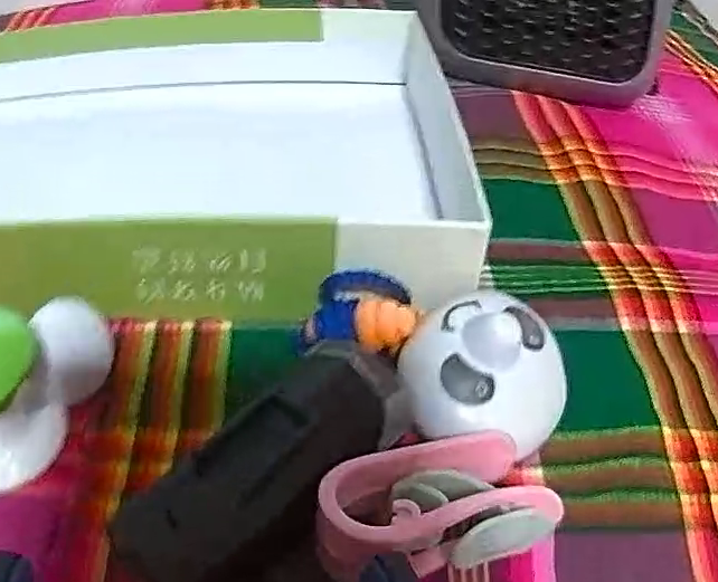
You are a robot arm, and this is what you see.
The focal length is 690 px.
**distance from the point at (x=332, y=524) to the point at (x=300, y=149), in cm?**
16.0 centimetres

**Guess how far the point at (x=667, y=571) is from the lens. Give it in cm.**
13.8 centimetres

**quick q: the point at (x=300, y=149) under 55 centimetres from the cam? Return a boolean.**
True

